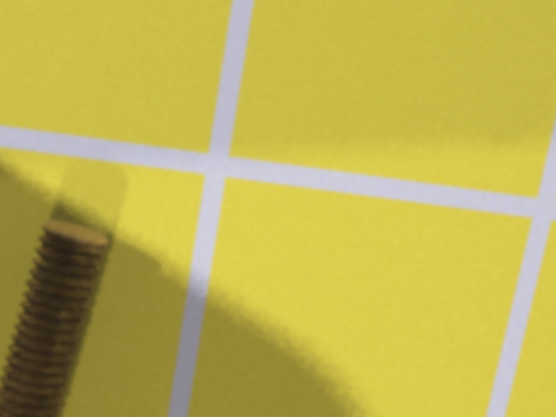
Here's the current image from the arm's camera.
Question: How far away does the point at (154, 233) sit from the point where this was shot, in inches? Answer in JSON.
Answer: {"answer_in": 6.3}

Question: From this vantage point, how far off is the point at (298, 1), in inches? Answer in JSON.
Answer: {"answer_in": 6.3}

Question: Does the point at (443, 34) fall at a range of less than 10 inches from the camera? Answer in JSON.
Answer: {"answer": true}

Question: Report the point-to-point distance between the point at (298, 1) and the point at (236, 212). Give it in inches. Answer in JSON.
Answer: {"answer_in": 1.3}

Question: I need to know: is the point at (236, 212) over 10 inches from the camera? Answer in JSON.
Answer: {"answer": false}

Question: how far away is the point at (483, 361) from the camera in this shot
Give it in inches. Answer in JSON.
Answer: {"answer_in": 6.9}

